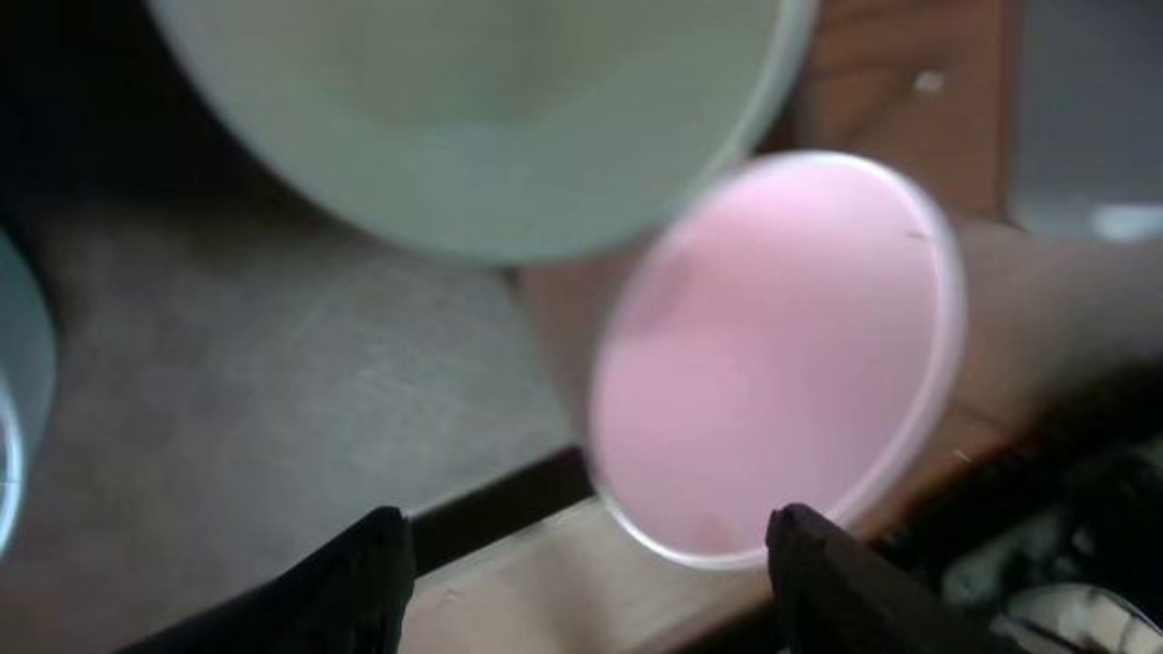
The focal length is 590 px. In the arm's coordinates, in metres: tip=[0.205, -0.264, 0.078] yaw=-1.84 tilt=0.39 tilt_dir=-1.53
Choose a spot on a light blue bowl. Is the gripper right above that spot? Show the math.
Light blue bowl: at (26, 327)
Going straight down, the gripper lands at: (473, 348)
Offset right in the picture ≈ -0.093 m
Offset up in the picture ≈ 0.023 m
Picture right, in the arm's axes = (cos(yaw), sin(yaw)) = (cos(-1.84), sin(-1.84)) = (-0.266, -0.964)
Picture up, in the arm's axes = (-sin(yaw), cos(yaw)) = (0.964, -0.266)
Move = offset right × picture right + offset up × picture up = -0.093 × (-0.266, -0.964) + 0.023 × (0.964, -0.266) = (0.047, 0.084) m
Target = tip + move = (0.205, -0.264) + (0.047, 0.084) = (0.252, -0.180) m
Length of the move = √(0.047² + 0.084²) = 0.096 m
Lined up (within 0.02 m)? 0.096 ≥ 0.02, so no
